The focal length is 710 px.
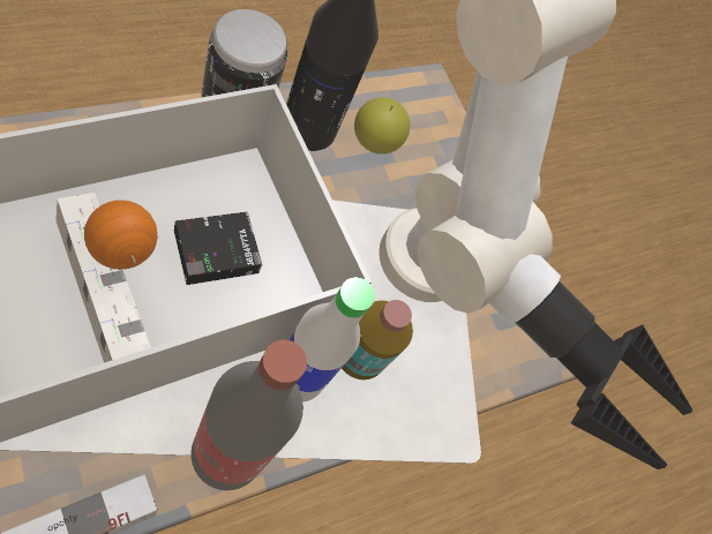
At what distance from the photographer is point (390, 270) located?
0.862m

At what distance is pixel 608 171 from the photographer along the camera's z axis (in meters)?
2.370

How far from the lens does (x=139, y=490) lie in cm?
65.6

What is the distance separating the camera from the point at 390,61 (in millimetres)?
2305

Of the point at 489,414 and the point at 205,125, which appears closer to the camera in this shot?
the point at 205,125

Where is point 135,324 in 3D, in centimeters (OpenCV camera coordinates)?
(-22.2, 5.8, 71.5)

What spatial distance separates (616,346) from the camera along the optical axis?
27.67 inches

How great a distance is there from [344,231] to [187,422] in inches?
10.14

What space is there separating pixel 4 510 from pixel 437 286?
1.512 ft

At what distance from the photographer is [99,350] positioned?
2.412 feet

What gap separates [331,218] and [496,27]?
0.273 meters

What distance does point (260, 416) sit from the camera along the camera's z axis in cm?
53.0

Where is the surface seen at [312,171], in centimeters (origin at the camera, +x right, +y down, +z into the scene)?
(-4.8, -10.4, 77.4)

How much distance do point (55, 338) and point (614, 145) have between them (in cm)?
213.3

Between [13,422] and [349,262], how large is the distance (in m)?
0.354

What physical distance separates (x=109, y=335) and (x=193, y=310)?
0.109 metres

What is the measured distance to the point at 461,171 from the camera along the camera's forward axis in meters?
0.717

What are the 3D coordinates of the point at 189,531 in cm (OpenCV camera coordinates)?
(-35.9, 57.0, 153.3)

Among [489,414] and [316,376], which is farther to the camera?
[489,414]

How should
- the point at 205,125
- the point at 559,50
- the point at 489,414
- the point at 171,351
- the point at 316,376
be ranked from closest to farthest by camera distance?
the point at 559,50
the point at 171,351
the point at 316,376
the point at 205,125
the point at 489,414

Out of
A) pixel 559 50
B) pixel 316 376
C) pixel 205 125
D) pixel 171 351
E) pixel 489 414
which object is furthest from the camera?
pixel 489 414

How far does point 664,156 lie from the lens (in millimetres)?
2480

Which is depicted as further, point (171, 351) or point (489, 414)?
point (489, 414)
